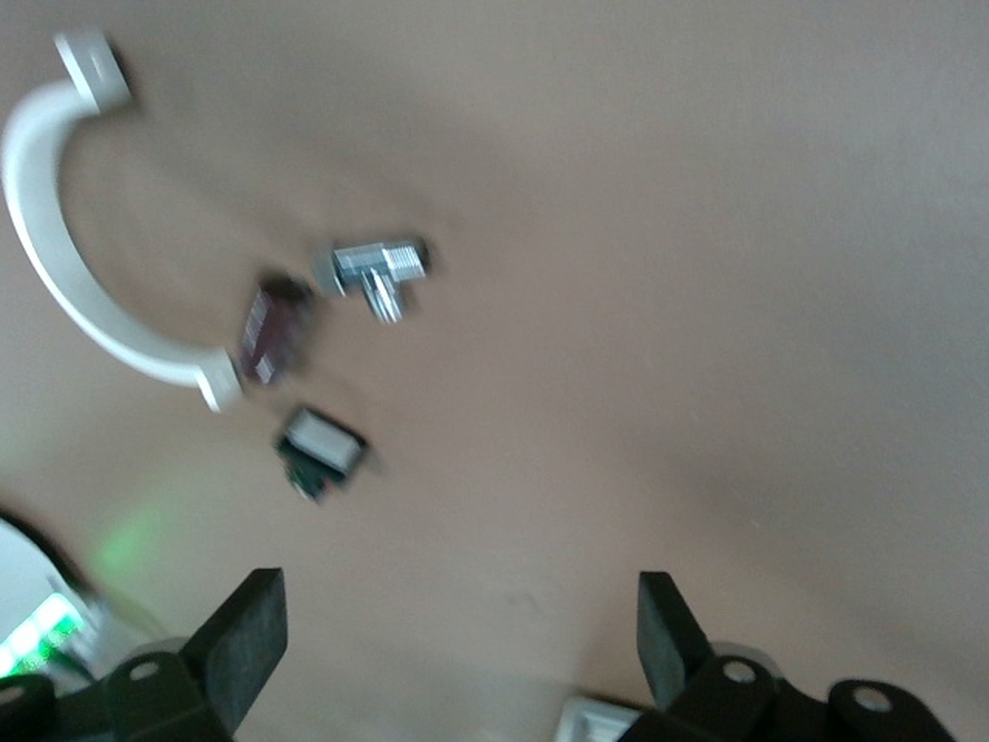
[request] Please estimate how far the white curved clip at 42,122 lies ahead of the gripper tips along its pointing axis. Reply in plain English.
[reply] Something like 15.2 centimetres.
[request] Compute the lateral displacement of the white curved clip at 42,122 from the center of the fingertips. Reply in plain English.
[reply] My estimate is 22.1 centimetres left.
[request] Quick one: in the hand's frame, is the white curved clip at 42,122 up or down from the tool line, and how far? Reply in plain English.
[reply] You need 17.8 centimetres up.
